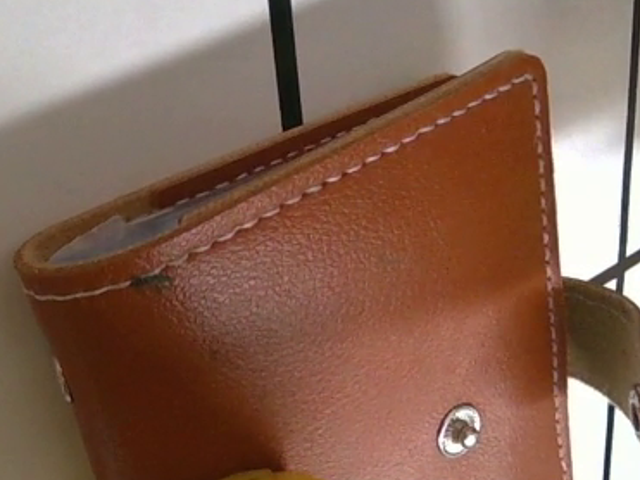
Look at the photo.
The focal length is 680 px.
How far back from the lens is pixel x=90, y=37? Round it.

3 inches.

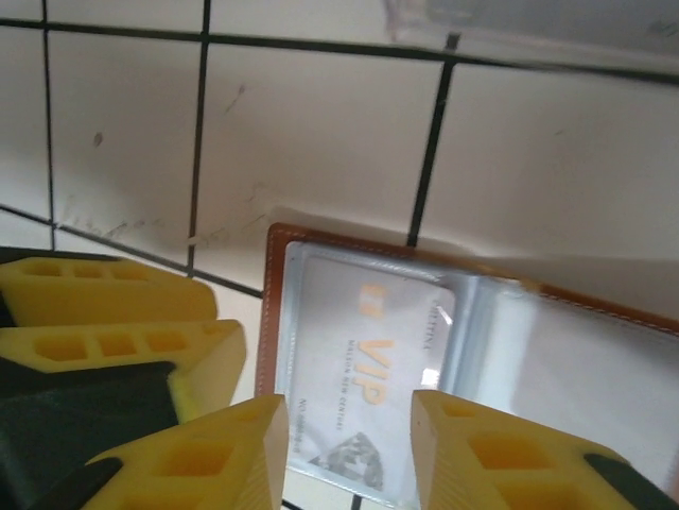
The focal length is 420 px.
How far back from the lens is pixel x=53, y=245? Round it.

9 inches.

